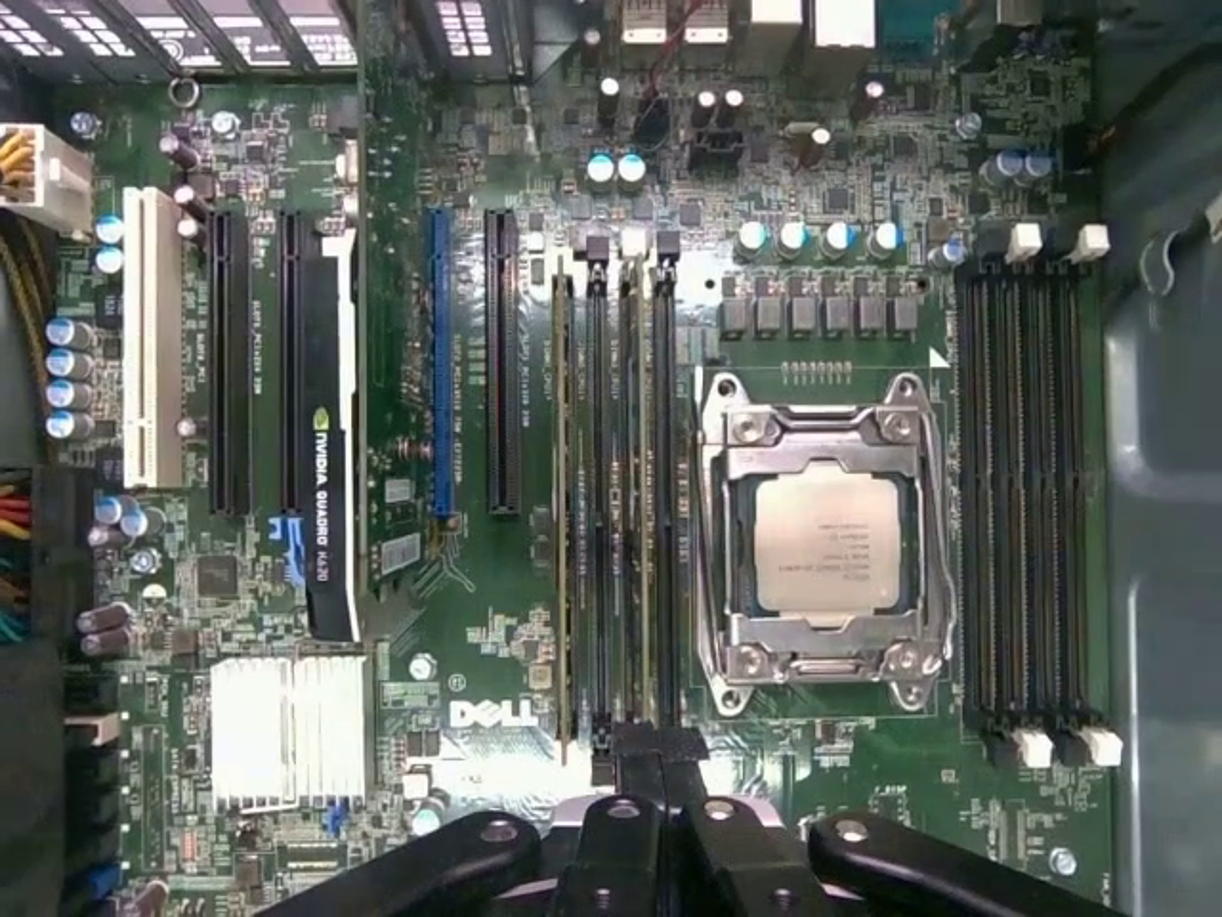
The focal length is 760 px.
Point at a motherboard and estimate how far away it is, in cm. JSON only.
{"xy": [652, 383], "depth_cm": 22.9}
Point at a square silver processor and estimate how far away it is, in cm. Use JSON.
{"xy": [812, 593], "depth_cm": 22.3}
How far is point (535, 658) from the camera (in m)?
0.228
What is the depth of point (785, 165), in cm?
23.3
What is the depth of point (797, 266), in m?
0.232
